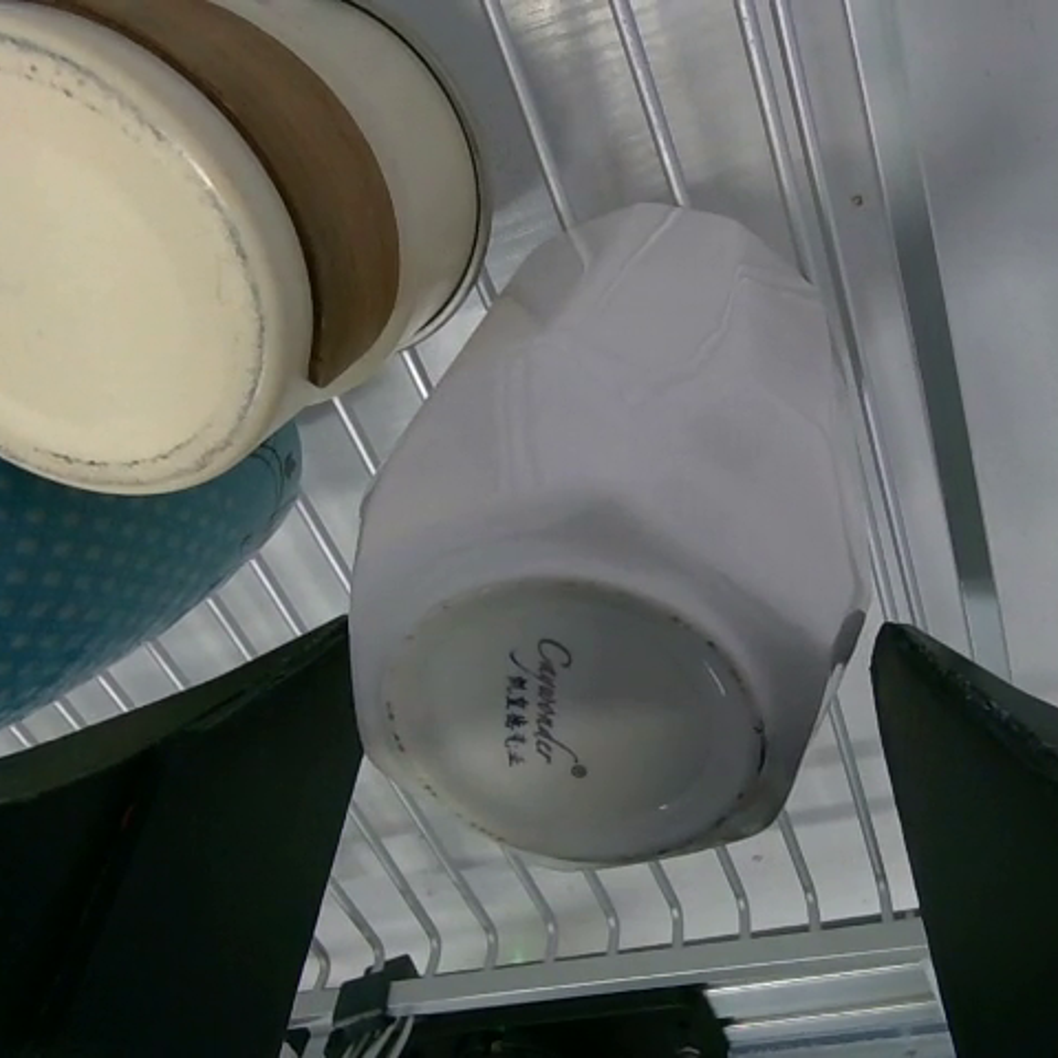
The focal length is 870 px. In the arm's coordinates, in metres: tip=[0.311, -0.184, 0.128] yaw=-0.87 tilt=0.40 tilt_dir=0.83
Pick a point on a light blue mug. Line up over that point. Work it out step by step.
Light blue mug: at (73, 574)
Going straight down, the gripper lands at: (625, 637)
Offset right in the picture ~ -0.101 m
Offset up in the picture ~ 0.006 m
Picture right, in the arm's axes = (cos(yaw), sin(yaw)) = (cos(-0.87), sin(-0.87)) = (0.645, -0.764)
Picture up, in the arm's axes = (-sin(yaw), cos(yaw)) = (0.764, 0.645)
Move = offset right * picture right + offset up * picture up = -0.101 * (0.645, -0.764) + 0.006 * (0.764, 0.645) = (-0.061, 0.081) m
New position = tip + move = (0.311, -0.184) + (-0.061, 0.081) = (0.250, -0.103) m
Distance to move = sqrt((-0.061)**2 + 0.081**2) = 0.101 m
Lined up already (within 0.02 m)? 0.101 >= 0.02, so no
